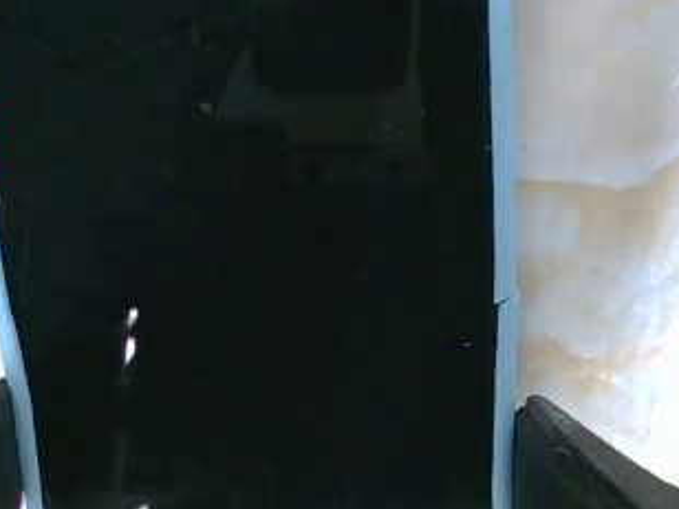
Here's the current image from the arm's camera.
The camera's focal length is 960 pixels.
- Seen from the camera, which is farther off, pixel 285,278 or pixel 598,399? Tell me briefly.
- The farther one is pixel 598,399.
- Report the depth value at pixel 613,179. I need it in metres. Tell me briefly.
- It's about 0.147 m away.
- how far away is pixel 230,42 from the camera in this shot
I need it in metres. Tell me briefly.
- Depth: 0.122 m.
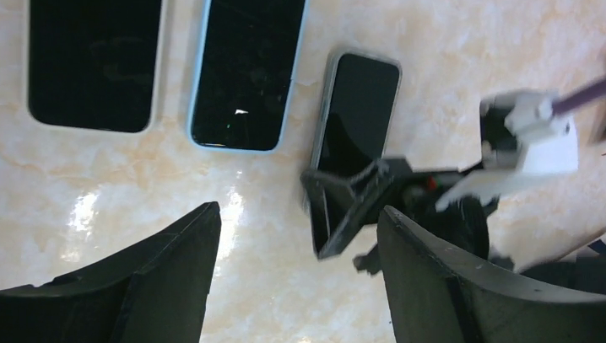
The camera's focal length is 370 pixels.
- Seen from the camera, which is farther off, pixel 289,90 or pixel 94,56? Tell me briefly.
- The farther one is pixel 289,90.
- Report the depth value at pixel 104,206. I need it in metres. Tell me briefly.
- It's about 0.256 m away.
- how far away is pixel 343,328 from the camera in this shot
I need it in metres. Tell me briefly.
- Depth: 0.401 m.
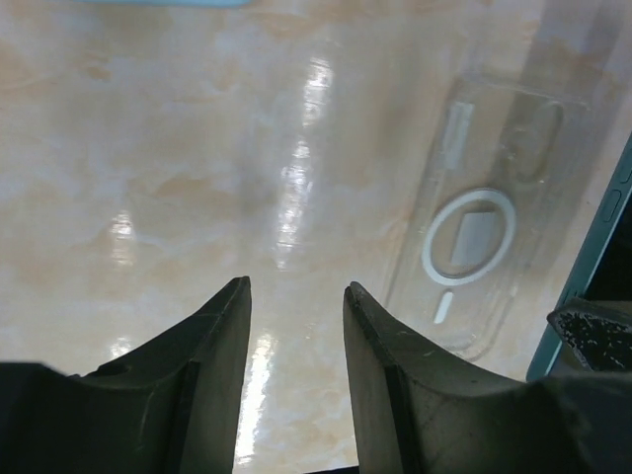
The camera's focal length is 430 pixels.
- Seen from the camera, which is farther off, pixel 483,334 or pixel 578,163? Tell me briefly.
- The farther one is pixel 483,334.
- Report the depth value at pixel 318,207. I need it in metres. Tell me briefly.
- It's about 0.187 m away.
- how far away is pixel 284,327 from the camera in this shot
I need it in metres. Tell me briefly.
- Depth: 0.209 m.
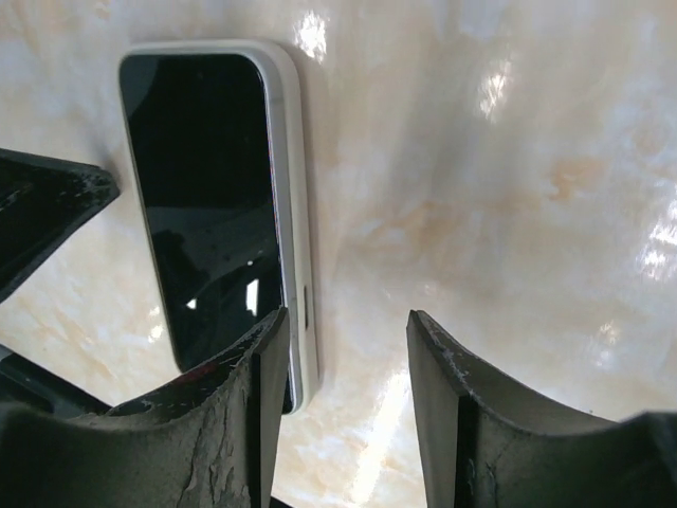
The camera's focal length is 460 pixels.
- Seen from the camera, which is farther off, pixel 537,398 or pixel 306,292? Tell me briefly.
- The farther one is pixel 306,292.
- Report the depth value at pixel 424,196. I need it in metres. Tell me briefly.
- It's about 0.156 m away.
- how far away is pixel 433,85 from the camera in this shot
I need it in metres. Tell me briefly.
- Depth: 0.142 m.
